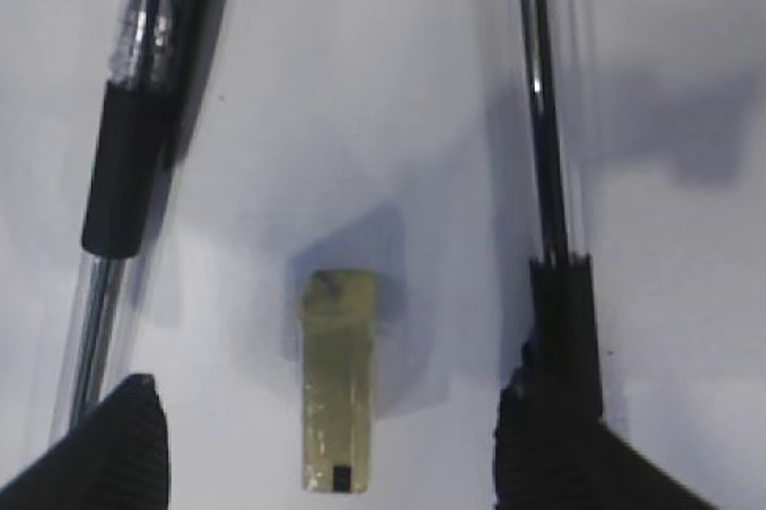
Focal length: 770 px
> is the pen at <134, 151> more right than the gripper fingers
No
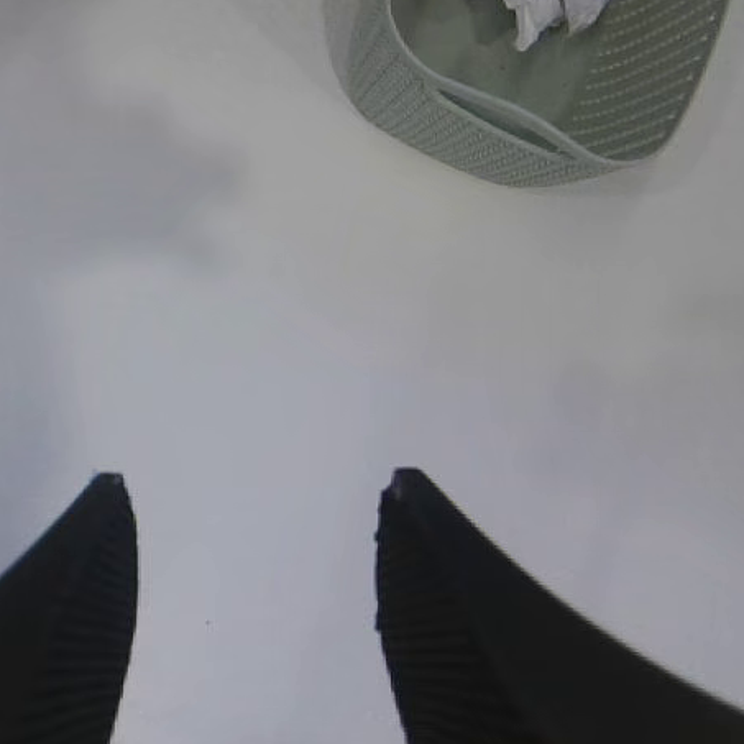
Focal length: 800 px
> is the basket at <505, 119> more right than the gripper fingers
Yes
